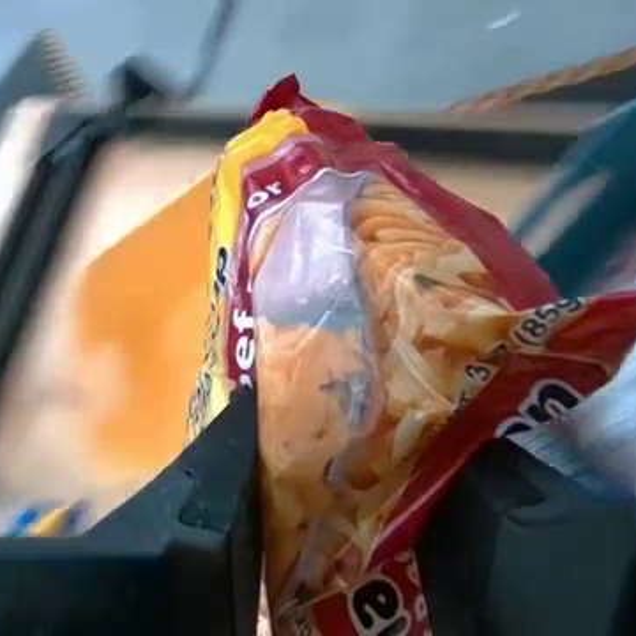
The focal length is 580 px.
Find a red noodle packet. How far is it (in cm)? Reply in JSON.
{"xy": [382, 336], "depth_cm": 7.6}
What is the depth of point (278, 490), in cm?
7.7
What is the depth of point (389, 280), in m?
0.078
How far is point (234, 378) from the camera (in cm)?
10.3
